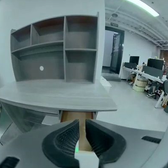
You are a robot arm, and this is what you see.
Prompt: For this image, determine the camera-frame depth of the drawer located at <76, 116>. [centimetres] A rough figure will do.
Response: Depth: 37 centimetres.

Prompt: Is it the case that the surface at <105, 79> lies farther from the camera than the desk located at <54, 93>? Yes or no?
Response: yes

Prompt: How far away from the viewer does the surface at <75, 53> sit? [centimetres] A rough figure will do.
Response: 58 centimetres or so.

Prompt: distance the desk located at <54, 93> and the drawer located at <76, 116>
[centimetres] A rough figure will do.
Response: Just about 20 centimetres.

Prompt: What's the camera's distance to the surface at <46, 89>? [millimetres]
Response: The camera is 418 millimetres from the surface at <46, 89>.

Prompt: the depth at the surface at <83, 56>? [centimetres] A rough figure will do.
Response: The camera is 60 centimetres from the surface at <83, 56>.

